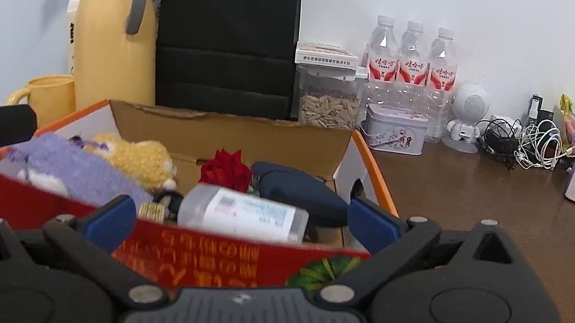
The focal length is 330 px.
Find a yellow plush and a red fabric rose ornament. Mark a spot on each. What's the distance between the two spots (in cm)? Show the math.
Yellow plush: at (145, 161), depth ≈ 30.8 cm
Red fabric rose ornament: at (226, 169), depth ≈ 28.9 cm
Offset in the image plane ≈ 8.0 cm
Depth offset = 30.8 - 28.9 = 1.9 cm
Distance = sqrt(offset in the image plane^2 + depth offset^2) = sqrt(8.0^2 + 1.9^2) = 8.2 cm
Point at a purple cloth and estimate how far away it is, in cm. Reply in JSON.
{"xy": [92, 181], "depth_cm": 25.5}
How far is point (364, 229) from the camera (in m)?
0.116
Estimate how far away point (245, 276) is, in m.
0.183
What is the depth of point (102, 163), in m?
0.283
